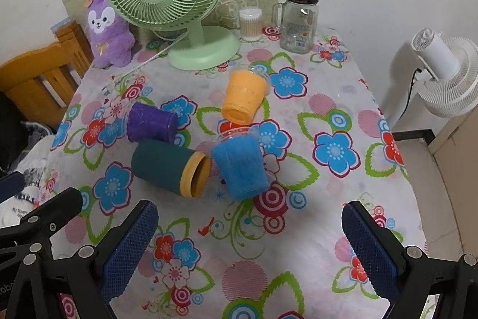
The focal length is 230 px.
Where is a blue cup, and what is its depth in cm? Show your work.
Location: (240, 166)
Edges: (219, 174), (263, 160)
Apparent span = sqrt((263 - 219)**2 + (174 - 160)**2) = 46 px
True span ~ 6.1 cm
Depth = focal length * true span / apparent span = 230 * 6.1 / 46 = 30.5 cm
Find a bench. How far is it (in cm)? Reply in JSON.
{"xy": [289, 256], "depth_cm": 27.0}
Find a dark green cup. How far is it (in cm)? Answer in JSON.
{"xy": [169, 168], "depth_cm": 29.0}
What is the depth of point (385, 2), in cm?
50.8
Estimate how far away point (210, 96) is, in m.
0.435
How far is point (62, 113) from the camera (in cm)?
72.1
